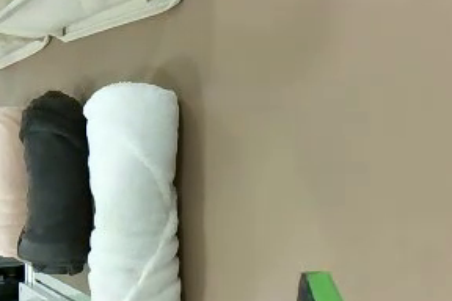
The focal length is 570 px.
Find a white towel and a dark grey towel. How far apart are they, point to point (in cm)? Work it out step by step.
White towel: at (132, 119), depth ≈ 48.2 cm
Dark grey towel: at (52, 132), depth ≈ 63.1 cm
Offset in the image plane ≈ 9.4 cm
Depth offset = 63.1 - 48.2 = 14.9 cm
Straight-line distance = √(offset in the image plane² + depth offset²) = √(9.4² + 14.9²) = 17.6 cm
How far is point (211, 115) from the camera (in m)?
0.483
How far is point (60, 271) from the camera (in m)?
0.640
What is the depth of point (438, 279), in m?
0.300
